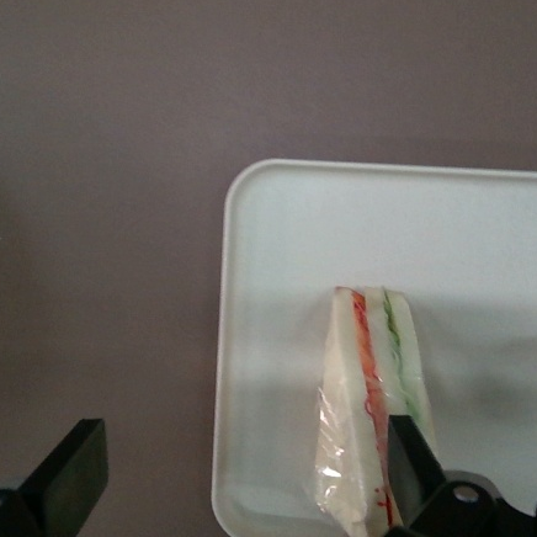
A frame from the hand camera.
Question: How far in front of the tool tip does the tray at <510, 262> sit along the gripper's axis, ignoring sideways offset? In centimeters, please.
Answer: 14.7

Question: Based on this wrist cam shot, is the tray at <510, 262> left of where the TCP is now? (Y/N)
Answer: N

